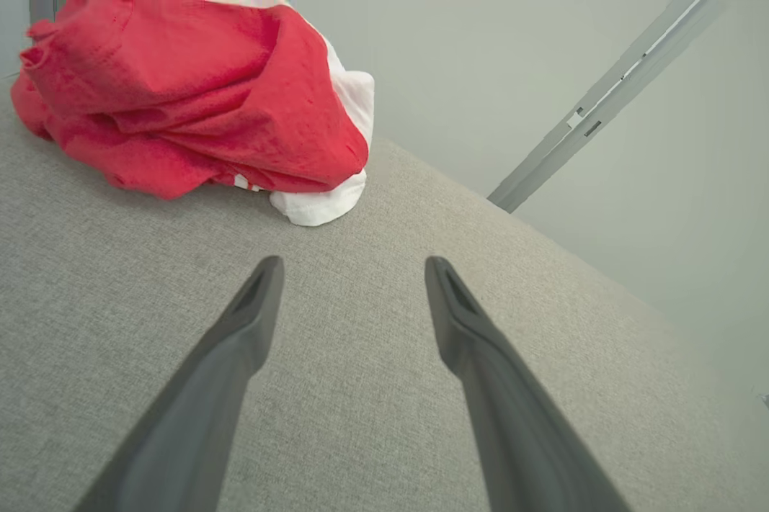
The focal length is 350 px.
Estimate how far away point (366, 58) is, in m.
0.683
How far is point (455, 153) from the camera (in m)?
0.764
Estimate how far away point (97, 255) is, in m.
0.188
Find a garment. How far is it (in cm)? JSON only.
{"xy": [199, 101], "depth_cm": 19.0}
